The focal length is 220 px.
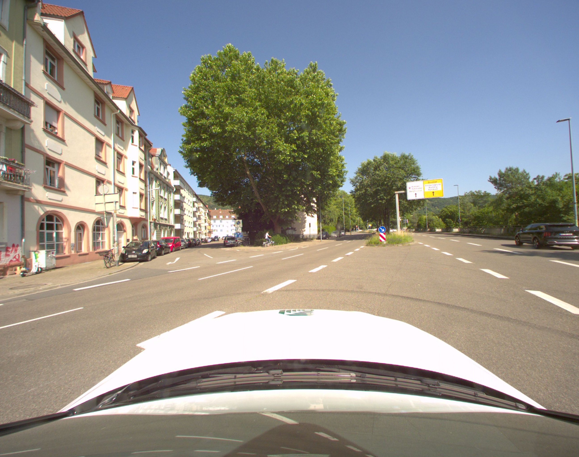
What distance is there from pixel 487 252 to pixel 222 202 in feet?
104

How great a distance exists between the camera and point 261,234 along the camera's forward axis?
1176 inches

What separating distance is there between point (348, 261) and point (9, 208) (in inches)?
656

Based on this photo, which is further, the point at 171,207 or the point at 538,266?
the point at 171,207

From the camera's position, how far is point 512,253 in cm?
1195

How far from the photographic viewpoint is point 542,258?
9.97 m

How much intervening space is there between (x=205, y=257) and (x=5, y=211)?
9841 millimetres

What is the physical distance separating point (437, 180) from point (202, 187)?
98.3ft

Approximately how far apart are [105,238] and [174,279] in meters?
16.1

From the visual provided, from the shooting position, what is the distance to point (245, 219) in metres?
33.6

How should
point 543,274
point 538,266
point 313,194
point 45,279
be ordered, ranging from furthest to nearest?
point 313,194 > point 45,279 > point 538,266 > point 543,274

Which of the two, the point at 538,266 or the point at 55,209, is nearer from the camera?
the point at 538,266

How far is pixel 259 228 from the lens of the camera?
3387 cm

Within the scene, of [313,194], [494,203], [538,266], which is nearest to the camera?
[538,266]

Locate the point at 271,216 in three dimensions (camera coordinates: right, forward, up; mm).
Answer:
(-2955, 28859, 1396)

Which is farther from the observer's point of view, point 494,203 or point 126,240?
point 494,203

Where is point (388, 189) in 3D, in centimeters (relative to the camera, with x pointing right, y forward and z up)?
(1291, 2958, 513)

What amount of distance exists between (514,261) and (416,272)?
218 inches

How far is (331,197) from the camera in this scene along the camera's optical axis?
110ft

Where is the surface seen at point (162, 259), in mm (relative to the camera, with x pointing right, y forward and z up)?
(-9897, 16383, -2434)

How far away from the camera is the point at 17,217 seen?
431 inches

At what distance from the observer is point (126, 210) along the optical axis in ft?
73.6

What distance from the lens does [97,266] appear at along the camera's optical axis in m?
13.6
